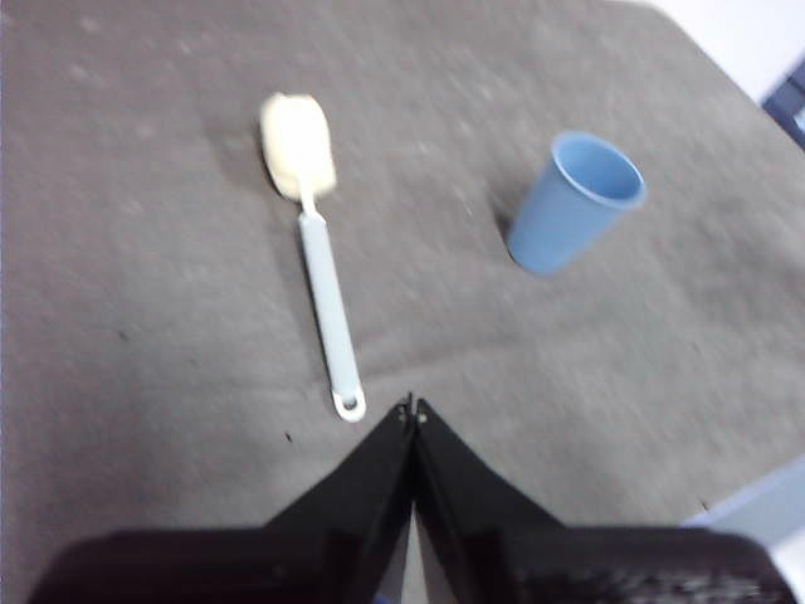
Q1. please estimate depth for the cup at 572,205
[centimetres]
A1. The estimated depth of the cup at 572,205 from the camera is 43.6 centimetres.

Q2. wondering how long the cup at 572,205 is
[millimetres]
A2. The longest measurement of the cup at 572,205 is around 124 millimetres.

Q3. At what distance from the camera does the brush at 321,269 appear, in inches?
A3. The camera is separated from the brush at 321,269 by 16.3 inches.

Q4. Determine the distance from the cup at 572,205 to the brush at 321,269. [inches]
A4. As the crow flies, the cup at 572,205 to the brush at 321,269 is 7.7 inches.

